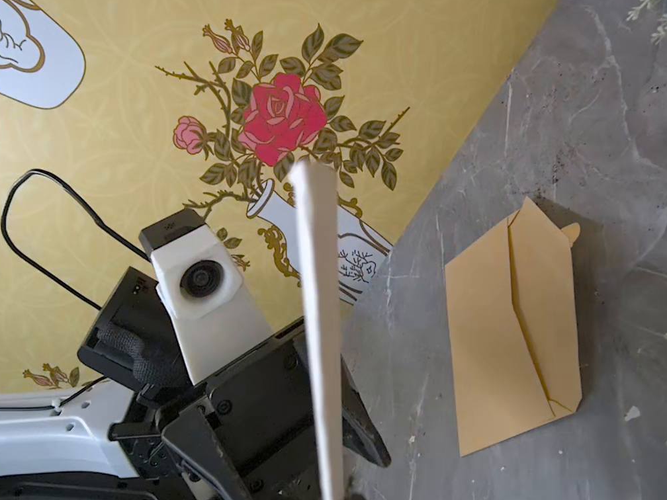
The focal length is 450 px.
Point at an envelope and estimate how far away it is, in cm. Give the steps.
Position in the image: (511, 280)
Edge pixels: (511, 214), (515, 435)
Size in pixels = √((515 − 511)² + (435 − 214)²) = 221 px
Physical size ≈ 21.3 cm
Distance from the camera = focal length × physical size / size in pixels = 450 × 21.3 / 221 = 43.4 cm
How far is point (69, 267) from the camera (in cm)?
63.6
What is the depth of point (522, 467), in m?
0.334
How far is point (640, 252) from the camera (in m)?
0.337
